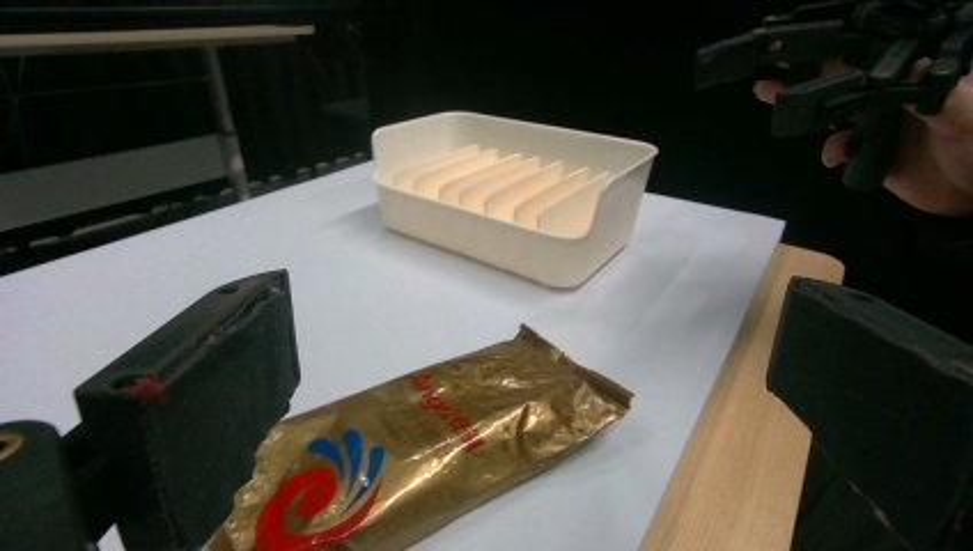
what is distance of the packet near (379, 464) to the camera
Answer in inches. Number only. 8.3
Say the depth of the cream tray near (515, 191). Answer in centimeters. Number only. 41.1
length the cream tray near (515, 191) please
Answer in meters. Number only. 0.241
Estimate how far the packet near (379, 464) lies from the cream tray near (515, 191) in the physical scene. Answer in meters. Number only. 0.260
